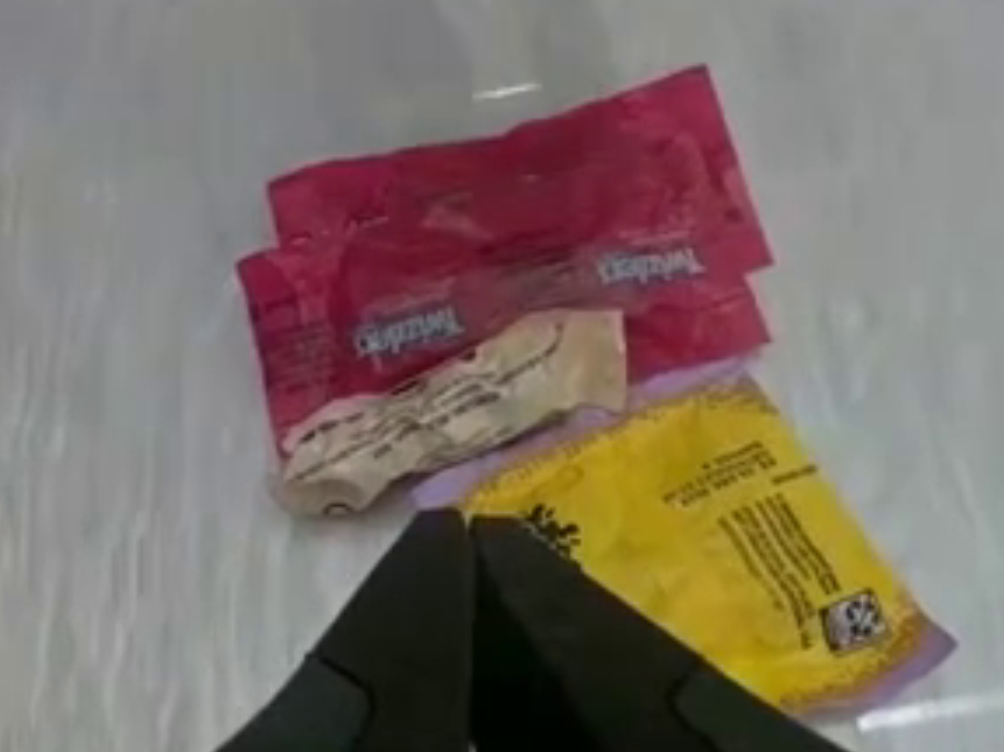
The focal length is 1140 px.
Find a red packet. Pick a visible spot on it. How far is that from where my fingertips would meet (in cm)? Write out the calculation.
Where the fingertips would meet: pixel (473, 554), depth ≈ 10.9 cm
Red packet: pixel (379, 302), depth ≈ 25.9 cm
Ahead = object depth - fingertip depth = 25.9 - 10.9 = 15.0 cm
Right of the fingertips ≈ -0.7 cm
Down from the fingertips ≈ -3.2 cm
Total distance = √(ahead² + right² + down²) = √(15.0² + (-0.7)² + (-3.2)²) = 15.4 cm
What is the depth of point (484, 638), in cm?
8.4
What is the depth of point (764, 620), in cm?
21.4
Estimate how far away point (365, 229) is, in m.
0.27
